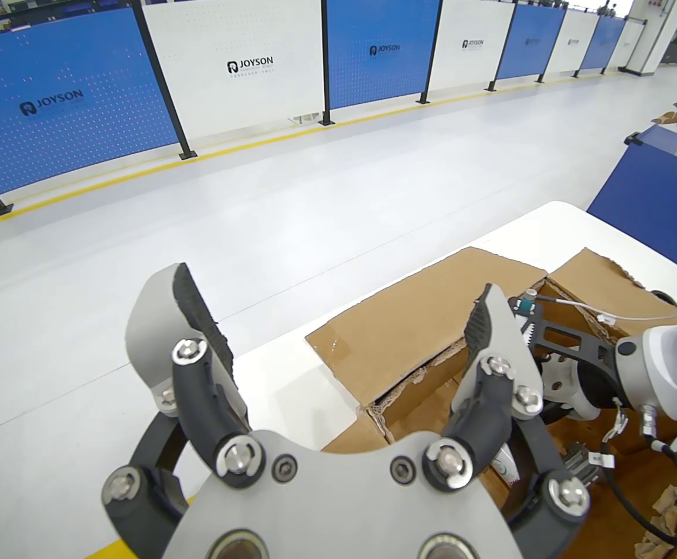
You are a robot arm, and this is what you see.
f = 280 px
With point (68,474) as zero, what's the depth of point (163,193) (feet)? Round it. Digits only. 4
Give the range difference of point (339,170) relative to point (577,226). Answer in feet. Round it. Digits only. 5
So how far away from us is point (399,3) in this picture (feet)? Round it. Digits only. 8
Guess how far point (109,278) is from the lens. Answer in feet. Round it. Digits only. 5
What's the distance to point (378,103) from the camera position (feet)? Round it. Digits only. 11
From point (577,226), how far is point (163,193) (feet)? Round it. Digits only. 8
What is the Euclidean distance between point (378,103) and point (109,278) (feet)? Round it. Digits only. 11
